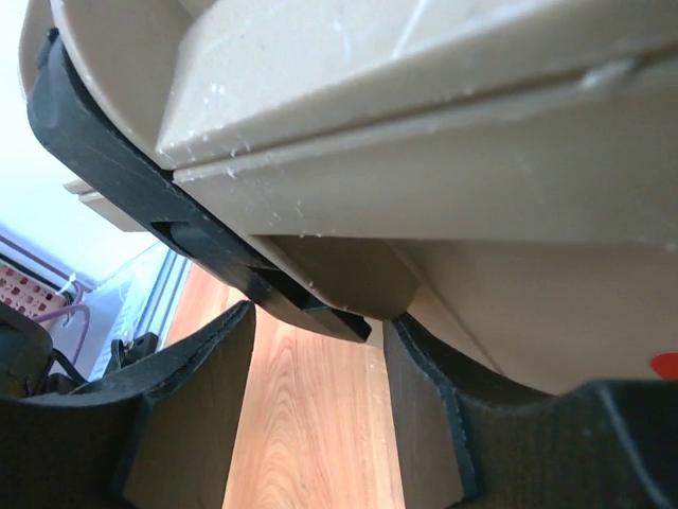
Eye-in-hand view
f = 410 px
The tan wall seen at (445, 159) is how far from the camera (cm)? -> It's about 4.4 cm away.
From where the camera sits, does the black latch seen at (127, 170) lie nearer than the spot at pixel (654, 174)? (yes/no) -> No
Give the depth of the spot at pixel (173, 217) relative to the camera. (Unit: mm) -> It's 93 mm away.
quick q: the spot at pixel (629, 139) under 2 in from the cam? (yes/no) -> Yes
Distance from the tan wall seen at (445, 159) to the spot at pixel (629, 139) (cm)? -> Somewhere around 1.6 cm.
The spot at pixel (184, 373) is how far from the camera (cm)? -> 8.0 cm.
